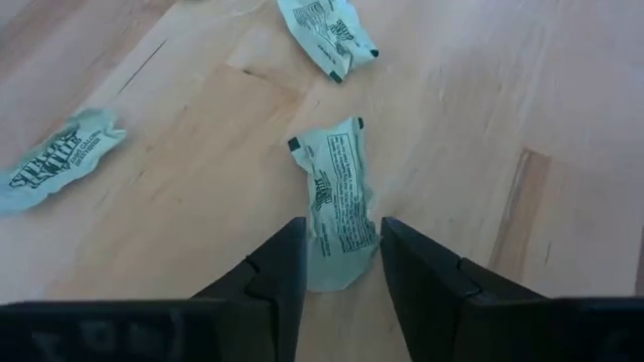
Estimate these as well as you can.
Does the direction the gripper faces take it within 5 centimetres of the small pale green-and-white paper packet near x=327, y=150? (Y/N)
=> Y
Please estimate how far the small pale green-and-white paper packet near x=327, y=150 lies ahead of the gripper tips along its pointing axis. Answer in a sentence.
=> Along the tool axis, the small pale green-and-white paper packet near x=327, y=150 sits beyond the tool tip by 22 millimetres.
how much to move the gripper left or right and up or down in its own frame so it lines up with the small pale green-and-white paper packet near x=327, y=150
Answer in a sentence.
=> In the gripper's own frame, pointing the fingers straight at the small pale green-and-white paper packet near x=327, y=150 calls for a shift of 8 millimetres left and 23 millimetres up.
